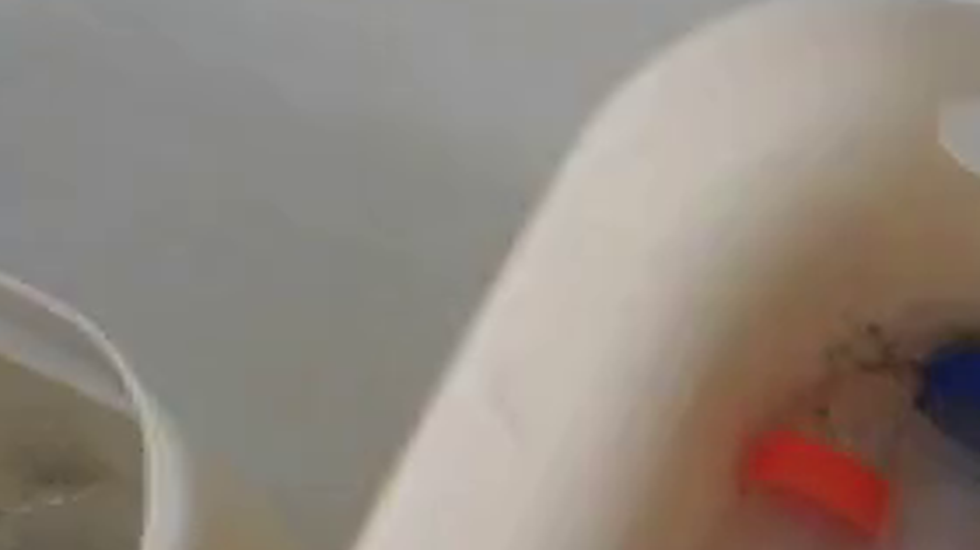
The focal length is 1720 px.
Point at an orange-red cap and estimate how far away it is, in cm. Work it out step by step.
Pixel: (796, 467)
Edges: (747, 448), (889, 507)
Size in the image = √((889 − 747)² + (507 − 448)²) = 154 px
Real size ≈ 3.6 cm
Distance = focal length × real size / size in the image = 1720 × 3.6 / 154 = 40.2 cm
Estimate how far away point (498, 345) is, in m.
0.308
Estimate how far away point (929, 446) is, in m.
0.421
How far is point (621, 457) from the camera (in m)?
0.353
